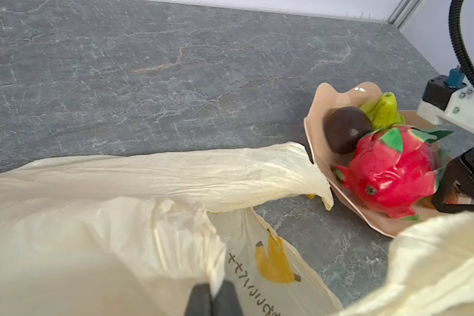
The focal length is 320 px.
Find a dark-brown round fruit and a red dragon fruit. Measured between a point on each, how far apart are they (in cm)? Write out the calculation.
Dark-brown round fruit: pixel (347, 126), depth ~ 44.0 cm
Red dragon fruit: pixel (391, 171), depth ~ 36.5 cm
Gap across the image ~ 5.0 cm
Depth gap = 44.0 - 36.5 = 7.5 cm
Straight-line distance = sqrt(gap across the image**2 + depth gap**2) = sqrt(5.0**2 + 7.5**2) = 9.0 cm
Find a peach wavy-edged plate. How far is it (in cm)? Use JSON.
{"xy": [331, 100], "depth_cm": 48.4}
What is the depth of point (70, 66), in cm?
46.6
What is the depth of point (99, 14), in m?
0.559
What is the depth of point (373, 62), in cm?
69.6
